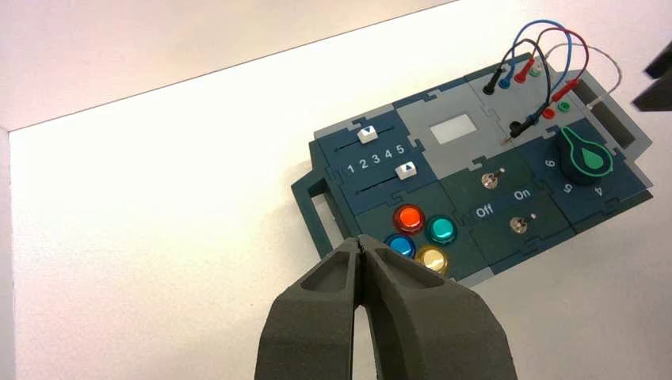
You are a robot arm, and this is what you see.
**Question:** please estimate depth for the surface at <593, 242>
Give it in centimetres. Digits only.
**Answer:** 41

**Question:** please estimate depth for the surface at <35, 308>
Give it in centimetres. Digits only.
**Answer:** 38

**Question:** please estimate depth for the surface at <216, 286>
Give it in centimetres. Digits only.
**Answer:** 39

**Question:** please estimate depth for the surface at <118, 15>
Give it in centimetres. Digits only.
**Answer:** 40

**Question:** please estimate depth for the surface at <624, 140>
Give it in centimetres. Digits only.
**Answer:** 39

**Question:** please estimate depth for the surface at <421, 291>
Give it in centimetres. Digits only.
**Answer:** 9

